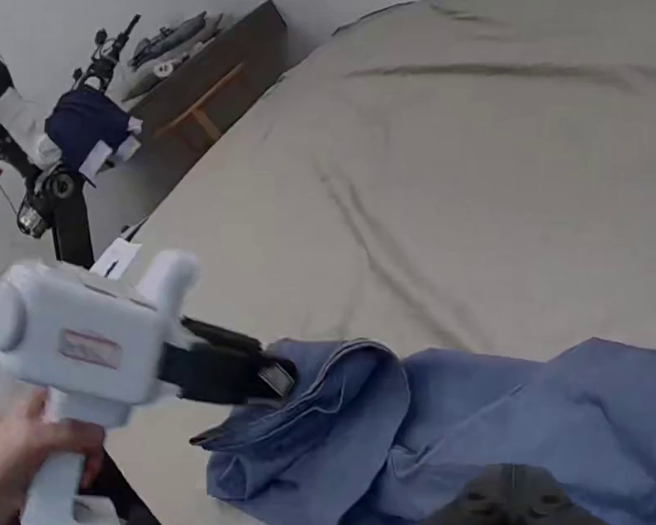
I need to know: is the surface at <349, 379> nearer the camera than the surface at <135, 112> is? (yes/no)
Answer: Yes.
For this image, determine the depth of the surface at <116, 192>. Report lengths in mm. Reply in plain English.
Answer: Close to 2215 mm.
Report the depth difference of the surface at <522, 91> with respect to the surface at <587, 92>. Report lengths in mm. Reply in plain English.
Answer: 88 mm more distance.
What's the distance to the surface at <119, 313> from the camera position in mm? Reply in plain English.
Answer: That's 284 mm.
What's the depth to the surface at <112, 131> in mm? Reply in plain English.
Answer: 1522 mm from the camera.
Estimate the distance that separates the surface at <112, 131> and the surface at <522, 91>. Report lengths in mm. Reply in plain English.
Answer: Roughly 1404 mm.
